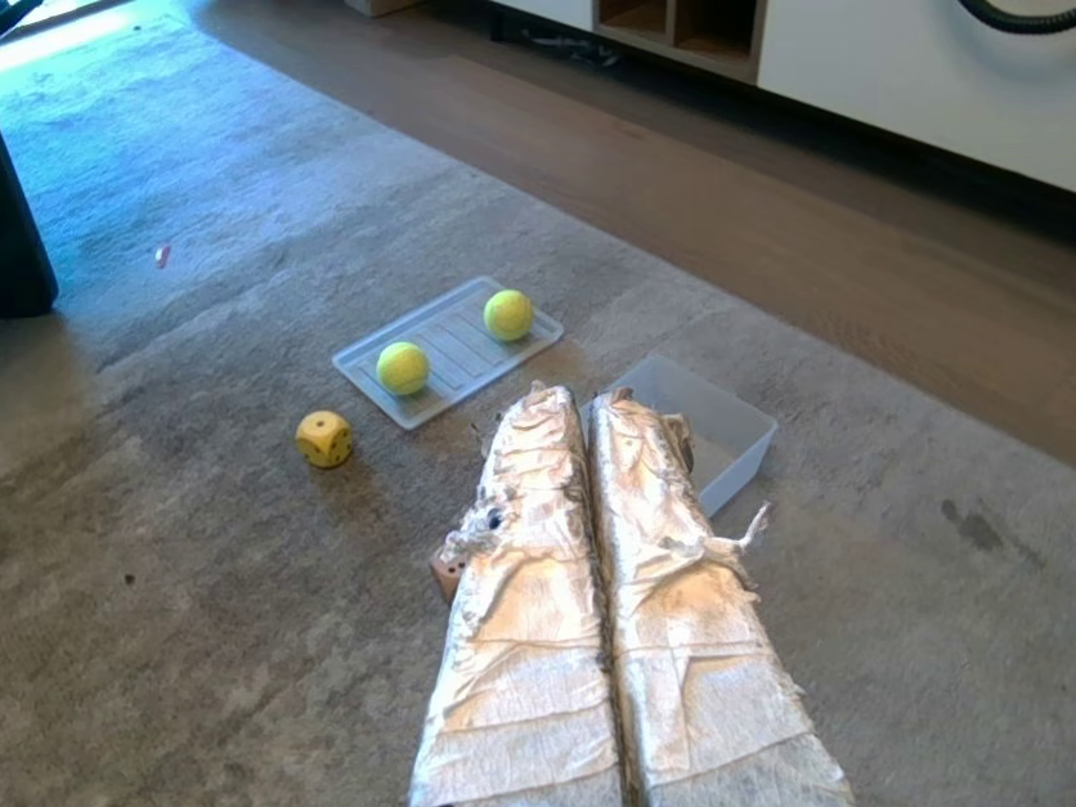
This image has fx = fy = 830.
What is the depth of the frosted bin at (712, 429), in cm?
97.7
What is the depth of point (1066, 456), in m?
0.94
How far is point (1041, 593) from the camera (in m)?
0.82
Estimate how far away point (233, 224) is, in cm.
139.4
